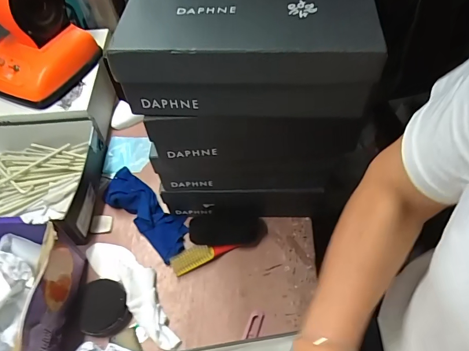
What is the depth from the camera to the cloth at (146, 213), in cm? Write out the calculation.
Edge pixels: (113, 177), (184, 248)
Physical size across the view ≈ 20.5 cm
Apparent size = √((184 - 113)² + (248 - 177)²) = 100 px
Focal length ≈ 350 px
Depth = focal length × physical size / apparent size = 350 × 20.5 / 100 = 71.8 cm
